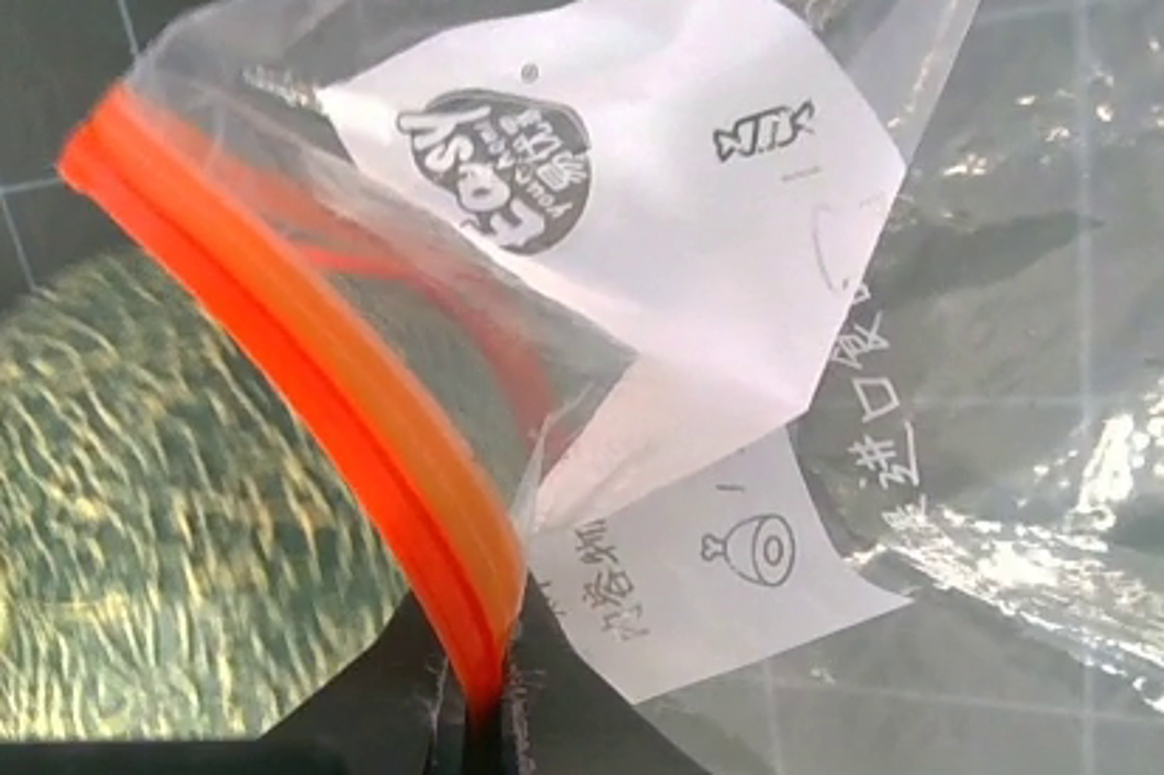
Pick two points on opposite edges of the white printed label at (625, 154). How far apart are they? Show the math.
Actual size ≈ 13.3 cm
Opposite edges: (531, 14), (799, 412)
Size in pixels = √((799 − 531)² + (412 − 14)²) = 480 px
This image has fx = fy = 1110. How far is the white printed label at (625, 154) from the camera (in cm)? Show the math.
Depth = focal length × actual size ÷ size in pixels = 1110 × 13.3 ÷ 480 = 30.8 cm
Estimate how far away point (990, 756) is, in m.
0.375
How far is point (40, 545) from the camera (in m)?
0.169
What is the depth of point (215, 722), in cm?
16.8
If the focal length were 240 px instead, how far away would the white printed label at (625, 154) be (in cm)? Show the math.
Depth = focal length × actual size ÷ size in pixels = 240 × 13.3 ÷ 480 = 6.7 cm
